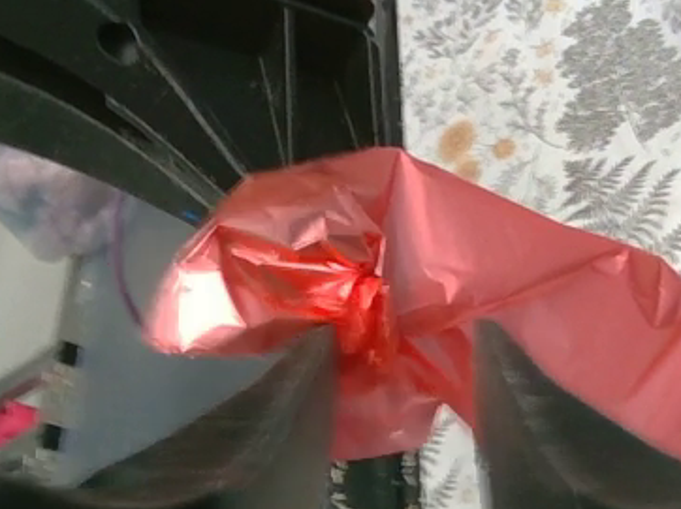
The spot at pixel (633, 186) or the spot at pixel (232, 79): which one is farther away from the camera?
The spot at pixel (633, 186) sits farther back.
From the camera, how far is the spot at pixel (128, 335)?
Looks like 89.7 cm.
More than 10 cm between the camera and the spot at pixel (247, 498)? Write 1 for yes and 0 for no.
0
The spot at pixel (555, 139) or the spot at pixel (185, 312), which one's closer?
That's the spot at pixel (185, 312).
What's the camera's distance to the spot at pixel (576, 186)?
52.0 cm or so.
